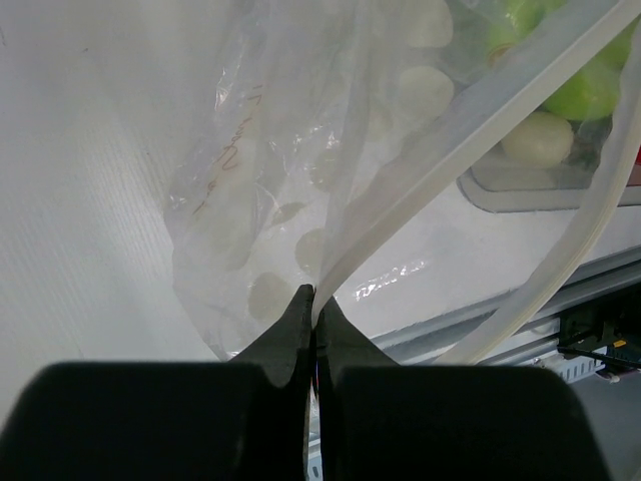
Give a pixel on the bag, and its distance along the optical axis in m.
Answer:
(270, 150), 0.310 m

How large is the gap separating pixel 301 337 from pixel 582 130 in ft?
1.13

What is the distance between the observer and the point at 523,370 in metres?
0.03

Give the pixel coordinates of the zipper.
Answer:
[479, 141]

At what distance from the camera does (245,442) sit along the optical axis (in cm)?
3.1

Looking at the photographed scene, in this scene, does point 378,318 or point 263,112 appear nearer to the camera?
point 263,112

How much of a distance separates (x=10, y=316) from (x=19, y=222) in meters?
0.08

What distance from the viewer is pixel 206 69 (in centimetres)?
28.2

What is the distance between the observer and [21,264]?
0.961 ft

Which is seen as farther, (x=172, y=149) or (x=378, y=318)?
(x=378, y=318)

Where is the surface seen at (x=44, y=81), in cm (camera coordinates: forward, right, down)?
(25.9, -18.6, -10.9)

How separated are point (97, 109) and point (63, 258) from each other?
0.383 ft

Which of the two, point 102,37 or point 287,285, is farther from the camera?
point 287,285

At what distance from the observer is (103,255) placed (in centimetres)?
30.6

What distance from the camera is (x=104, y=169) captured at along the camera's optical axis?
286 mm

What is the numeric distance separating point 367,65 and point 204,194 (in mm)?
162

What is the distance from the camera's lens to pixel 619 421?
0.56 meters

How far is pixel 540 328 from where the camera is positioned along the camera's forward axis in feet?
1.50

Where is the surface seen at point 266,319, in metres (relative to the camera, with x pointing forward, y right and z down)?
(0.359, -0.051, 0.069)
